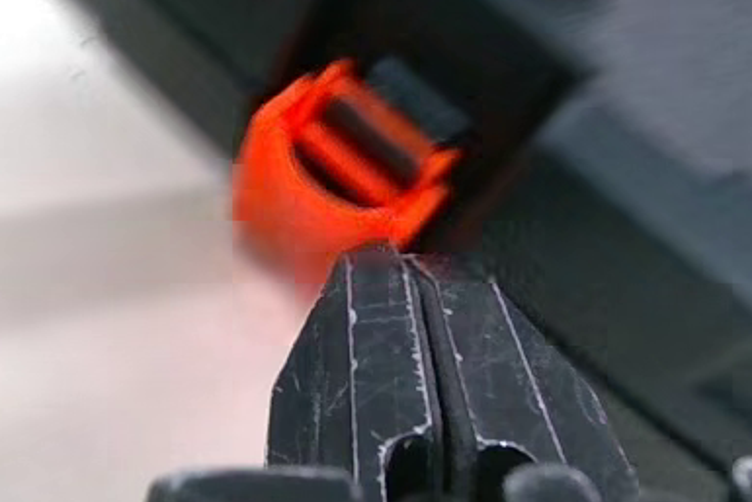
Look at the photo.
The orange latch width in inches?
1.2 inches

